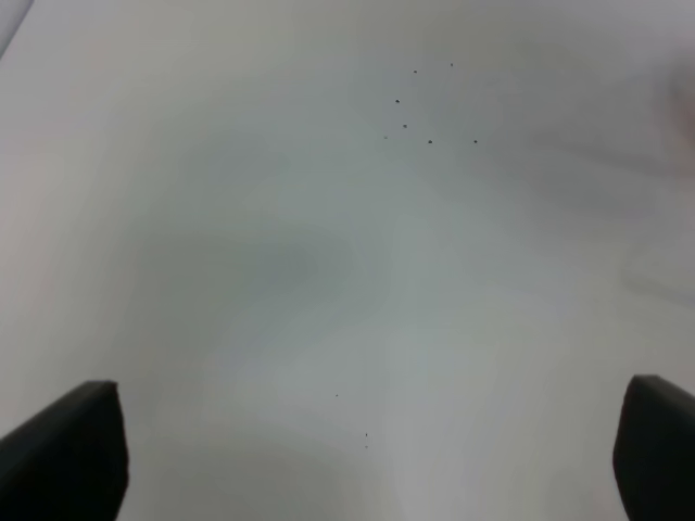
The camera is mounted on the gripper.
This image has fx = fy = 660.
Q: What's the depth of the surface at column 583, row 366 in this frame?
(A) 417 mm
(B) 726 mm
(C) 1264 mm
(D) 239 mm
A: A
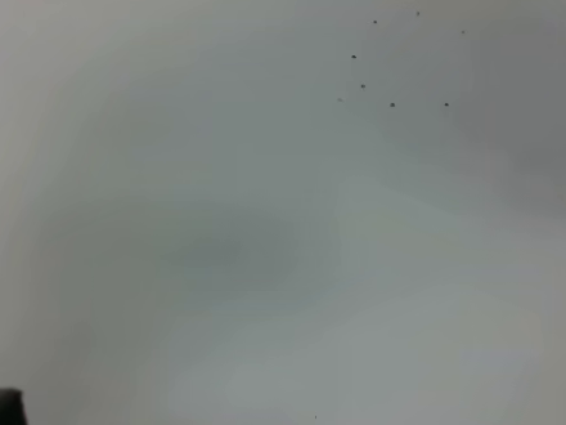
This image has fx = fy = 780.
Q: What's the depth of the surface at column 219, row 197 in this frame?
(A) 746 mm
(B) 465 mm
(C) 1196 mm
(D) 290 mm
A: B
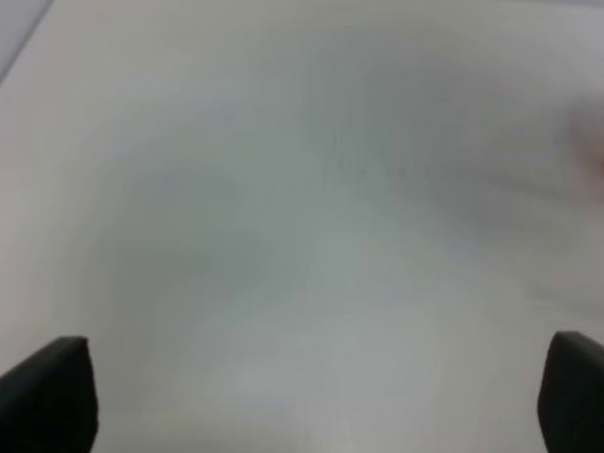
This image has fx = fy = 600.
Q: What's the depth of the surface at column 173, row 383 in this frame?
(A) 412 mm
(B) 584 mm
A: A
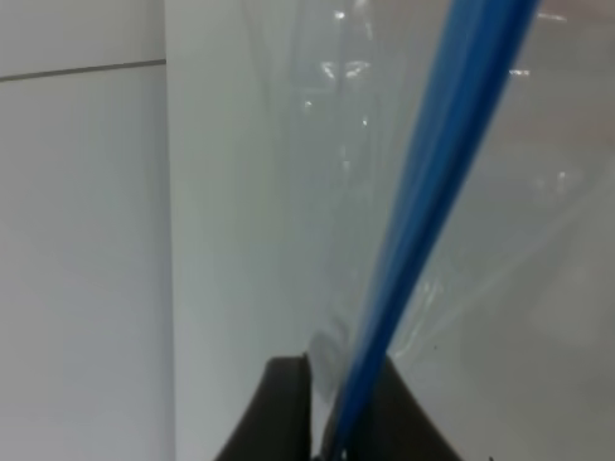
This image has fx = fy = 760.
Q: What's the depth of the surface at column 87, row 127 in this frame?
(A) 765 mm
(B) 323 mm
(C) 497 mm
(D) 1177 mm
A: C
